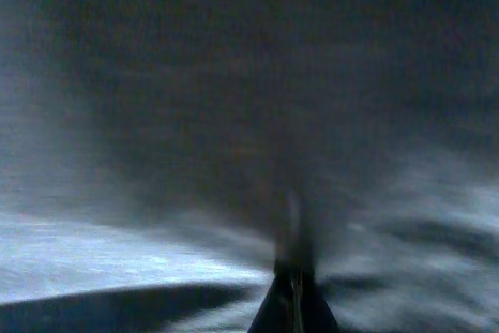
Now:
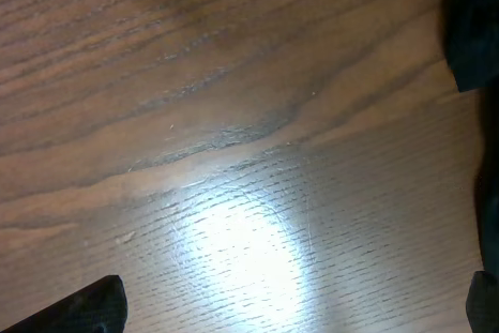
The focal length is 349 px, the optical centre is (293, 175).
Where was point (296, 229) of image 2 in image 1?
out of view
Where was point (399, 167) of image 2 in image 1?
out of view
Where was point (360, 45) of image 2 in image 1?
out of view
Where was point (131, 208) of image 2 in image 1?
out of view
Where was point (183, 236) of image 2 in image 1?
out of view
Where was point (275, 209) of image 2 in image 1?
out of view
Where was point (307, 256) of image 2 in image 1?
out of view
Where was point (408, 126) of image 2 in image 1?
out of view
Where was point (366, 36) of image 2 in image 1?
out of view
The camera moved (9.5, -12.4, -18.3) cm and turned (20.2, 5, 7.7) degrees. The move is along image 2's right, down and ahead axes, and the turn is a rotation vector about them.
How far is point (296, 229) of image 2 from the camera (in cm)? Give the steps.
In image 1: out of view, so can't triangulate
Depth by eye: about 21.2 cm
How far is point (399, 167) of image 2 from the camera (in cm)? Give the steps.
In image 1: out of view, so can't triangulate
Depth by eye: about 20.2 cm
